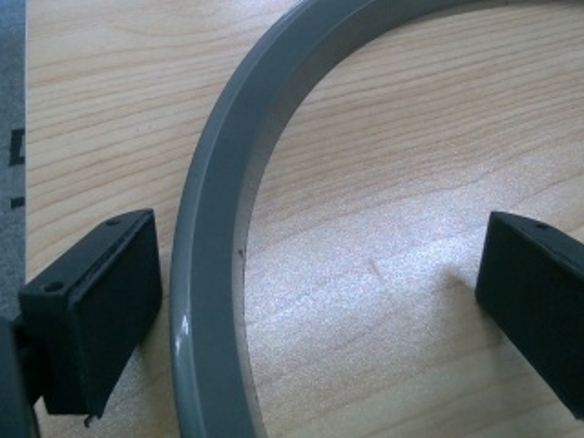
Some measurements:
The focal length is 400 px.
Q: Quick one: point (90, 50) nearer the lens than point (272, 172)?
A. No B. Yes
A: A
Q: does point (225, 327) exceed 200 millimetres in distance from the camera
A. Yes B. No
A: B
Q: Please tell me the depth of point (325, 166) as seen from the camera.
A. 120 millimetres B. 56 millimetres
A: A
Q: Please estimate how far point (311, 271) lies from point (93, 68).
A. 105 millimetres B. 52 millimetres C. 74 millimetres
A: A
